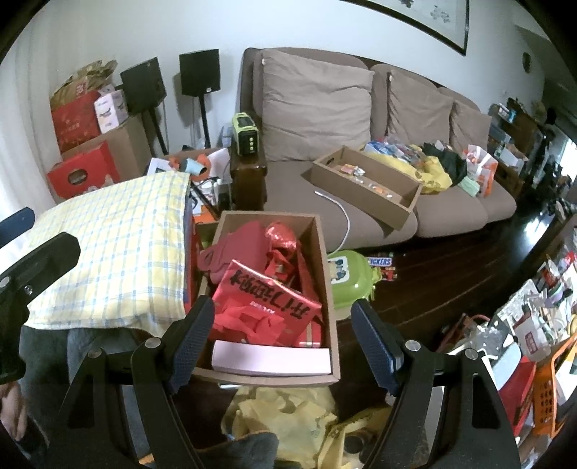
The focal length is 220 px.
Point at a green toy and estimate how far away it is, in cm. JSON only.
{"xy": [352, 278], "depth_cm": 64.0}
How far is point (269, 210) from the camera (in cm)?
69.0
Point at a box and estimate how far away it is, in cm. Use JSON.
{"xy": [325, 288], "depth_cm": 40.2}
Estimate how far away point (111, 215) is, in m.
0.398
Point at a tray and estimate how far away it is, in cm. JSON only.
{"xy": [364, 188], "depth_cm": 64.8}
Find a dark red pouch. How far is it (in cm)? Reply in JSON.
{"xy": [245, 249], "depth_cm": 36.4}
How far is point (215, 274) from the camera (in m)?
0.355
